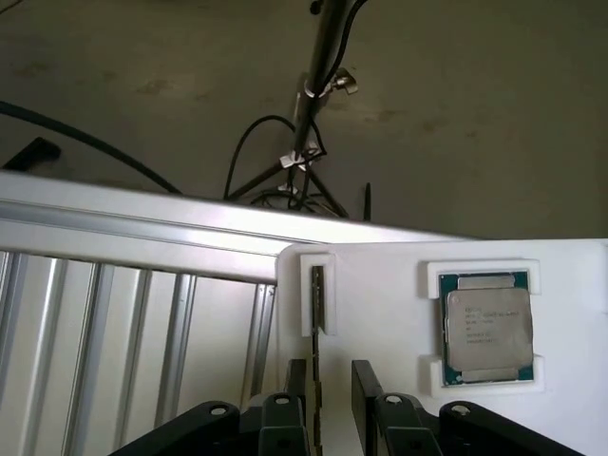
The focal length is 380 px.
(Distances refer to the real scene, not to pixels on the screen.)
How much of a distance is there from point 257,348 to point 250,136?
952 millimetres

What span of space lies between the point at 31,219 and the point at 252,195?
0.806 metres

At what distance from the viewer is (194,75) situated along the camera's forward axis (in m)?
1.076

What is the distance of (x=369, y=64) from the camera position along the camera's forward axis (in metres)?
1.132

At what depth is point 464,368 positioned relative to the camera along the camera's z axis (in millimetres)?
175

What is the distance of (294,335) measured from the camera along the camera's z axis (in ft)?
0.599

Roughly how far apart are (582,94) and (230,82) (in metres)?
1.131

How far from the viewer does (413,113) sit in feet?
3.711

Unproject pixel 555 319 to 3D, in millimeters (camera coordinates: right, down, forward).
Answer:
(132, 46, 194)

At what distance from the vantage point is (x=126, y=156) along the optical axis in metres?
0.344

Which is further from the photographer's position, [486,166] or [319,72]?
[486,166]

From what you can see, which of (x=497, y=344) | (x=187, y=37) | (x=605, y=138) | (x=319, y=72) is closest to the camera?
(x=497, y=344)

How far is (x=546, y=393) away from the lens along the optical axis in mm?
191

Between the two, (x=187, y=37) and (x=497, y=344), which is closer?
(x=497, y=344)

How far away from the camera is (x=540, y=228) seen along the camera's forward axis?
44.76 inches

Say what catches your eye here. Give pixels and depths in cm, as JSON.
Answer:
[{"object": "ribbed metal tabletop", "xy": [123, 323], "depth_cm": 18.4}]

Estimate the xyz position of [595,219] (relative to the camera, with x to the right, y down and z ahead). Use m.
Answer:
(0.921, -0.039, 1.165)

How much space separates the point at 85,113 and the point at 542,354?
118.2 cm
